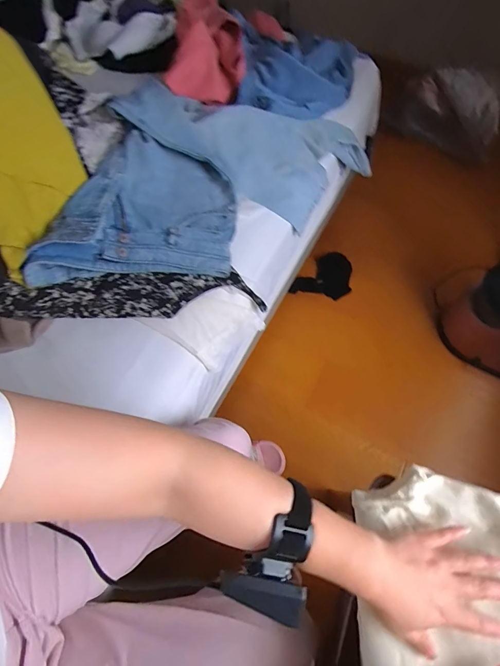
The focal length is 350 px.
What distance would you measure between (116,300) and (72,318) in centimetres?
7.4

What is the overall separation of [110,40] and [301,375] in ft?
3.123

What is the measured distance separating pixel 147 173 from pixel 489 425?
113.7 cm

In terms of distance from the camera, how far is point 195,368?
0.565 m

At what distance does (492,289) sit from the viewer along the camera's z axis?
0.928m

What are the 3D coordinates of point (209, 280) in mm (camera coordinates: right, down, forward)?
(-68, -88, 592)

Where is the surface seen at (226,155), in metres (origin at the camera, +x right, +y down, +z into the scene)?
(-0.045, -0.342, 0.677)

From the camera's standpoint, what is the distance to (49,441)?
0.722 feet

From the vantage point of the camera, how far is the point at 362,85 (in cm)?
82.0

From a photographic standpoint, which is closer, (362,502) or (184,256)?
(362,502)

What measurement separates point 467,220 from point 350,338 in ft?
2.024

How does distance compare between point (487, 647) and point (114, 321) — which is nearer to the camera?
point (487, 647)

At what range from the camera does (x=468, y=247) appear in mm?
1223

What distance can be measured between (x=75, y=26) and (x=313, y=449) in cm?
121.4

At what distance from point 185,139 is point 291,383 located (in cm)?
67.5

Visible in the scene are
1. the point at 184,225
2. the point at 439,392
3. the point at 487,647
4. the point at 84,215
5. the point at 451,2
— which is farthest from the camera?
the point at 451,2

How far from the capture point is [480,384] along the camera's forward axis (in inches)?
42.85

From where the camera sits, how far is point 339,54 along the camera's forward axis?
2.678 feet

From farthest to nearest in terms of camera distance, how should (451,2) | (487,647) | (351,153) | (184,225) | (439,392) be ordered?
1. (451,2)
2. (439,392)
3. (351,153)
4. (184,225)
5. (487,647)

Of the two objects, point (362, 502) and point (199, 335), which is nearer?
point (362, 502)

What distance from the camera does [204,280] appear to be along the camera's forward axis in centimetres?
59.1

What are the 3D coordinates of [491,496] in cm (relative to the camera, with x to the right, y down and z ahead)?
(26.5, 18.0, 38.6)

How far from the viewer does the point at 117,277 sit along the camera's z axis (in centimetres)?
58.7
